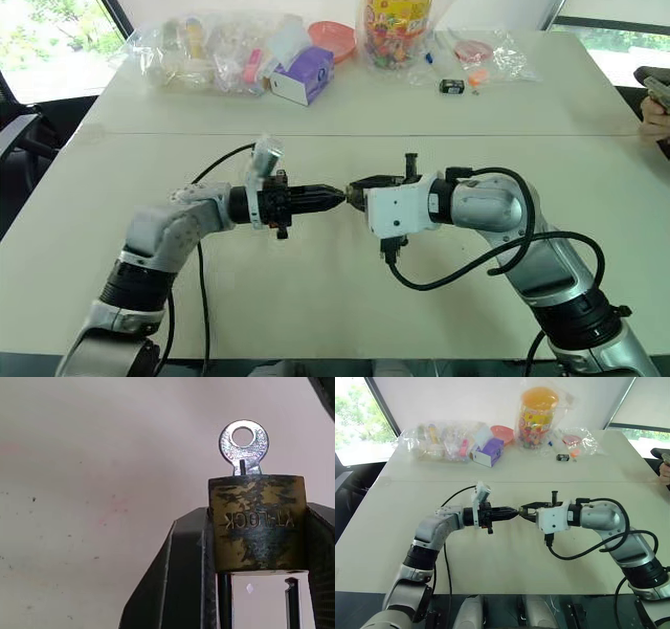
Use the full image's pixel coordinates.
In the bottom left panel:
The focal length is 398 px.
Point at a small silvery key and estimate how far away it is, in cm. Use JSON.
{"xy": [244, 447], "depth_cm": 11.1}
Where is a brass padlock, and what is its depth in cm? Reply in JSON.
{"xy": [258, 535], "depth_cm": 9.3}
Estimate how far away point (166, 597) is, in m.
0.066
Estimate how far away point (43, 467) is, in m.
0.154
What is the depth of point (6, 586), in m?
0.136
